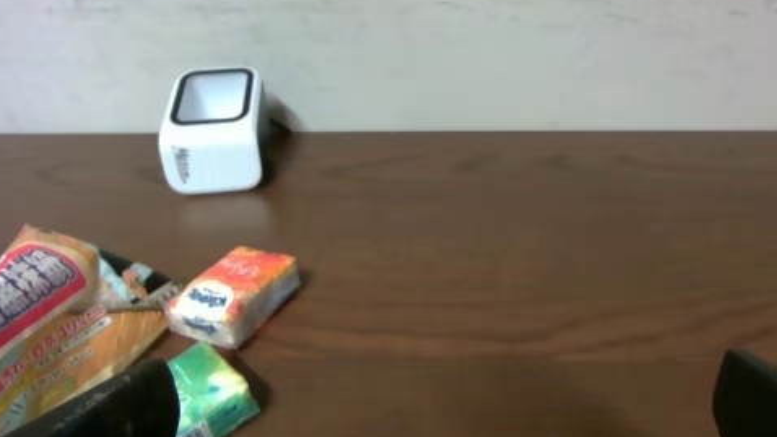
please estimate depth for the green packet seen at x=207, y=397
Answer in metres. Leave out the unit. 0.264
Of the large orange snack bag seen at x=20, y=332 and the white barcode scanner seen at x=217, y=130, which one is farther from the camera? white barcode scanner
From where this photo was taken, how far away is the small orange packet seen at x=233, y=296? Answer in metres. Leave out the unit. 0.315
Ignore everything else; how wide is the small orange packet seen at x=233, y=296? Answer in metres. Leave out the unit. 0.050
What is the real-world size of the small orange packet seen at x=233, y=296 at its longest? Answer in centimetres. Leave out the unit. 7.3
